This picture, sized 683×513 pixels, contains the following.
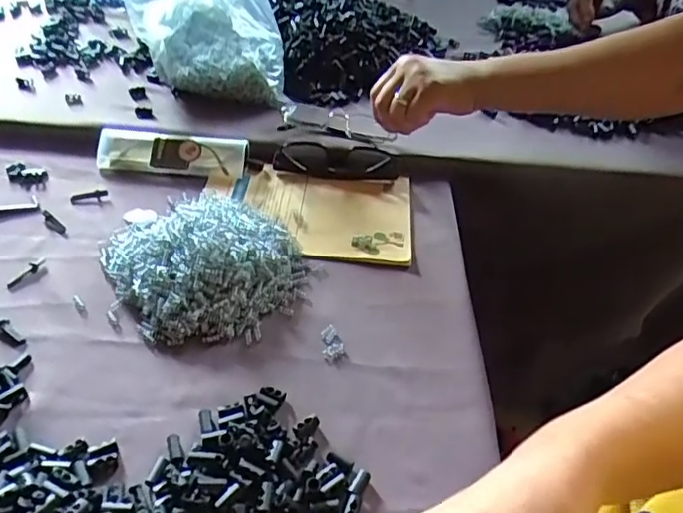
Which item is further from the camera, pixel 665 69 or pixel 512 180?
pixel 512 180

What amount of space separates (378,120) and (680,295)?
479 millimetres

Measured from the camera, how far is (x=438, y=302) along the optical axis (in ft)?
1.712

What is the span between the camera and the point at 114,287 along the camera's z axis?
503mm

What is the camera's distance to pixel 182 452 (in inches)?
15.62

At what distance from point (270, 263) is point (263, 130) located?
0.804 feet

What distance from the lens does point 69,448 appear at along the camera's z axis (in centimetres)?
39.4

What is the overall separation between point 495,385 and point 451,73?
19.98 inches

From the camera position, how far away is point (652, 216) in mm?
721

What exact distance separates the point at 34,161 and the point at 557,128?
59.6 cm

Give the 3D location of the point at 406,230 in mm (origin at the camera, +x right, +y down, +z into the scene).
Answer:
(63, -26, 588)

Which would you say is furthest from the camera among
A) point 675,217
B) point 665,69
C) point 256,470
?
point 675,217

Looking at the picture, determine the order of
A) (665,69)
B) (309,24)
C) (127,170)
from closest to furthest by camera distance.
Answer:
(665,69) < (127,170) < (309,24)

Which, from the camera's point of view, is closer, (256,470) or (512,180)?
(256,470)

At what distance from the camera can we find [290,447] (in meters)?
0.402

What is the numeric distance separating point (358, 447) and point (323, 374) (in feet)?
0.220

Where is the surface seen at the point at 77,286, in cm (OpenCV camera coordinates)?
(-22.3, 2.6, 50.9)

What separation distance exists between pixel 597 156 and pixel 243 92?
42.9 centimetres

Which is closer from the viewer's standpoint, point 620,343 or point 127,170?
point 127,170

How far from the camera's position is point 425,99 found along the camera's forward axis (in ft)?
1.965

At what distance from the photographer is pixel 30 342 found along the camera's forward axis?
1.520 feet

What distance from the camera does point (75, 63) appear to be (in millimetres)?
776

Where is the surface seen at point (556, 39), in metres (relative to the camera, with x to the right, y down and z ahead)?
(0.336, -0.338, 0.941)
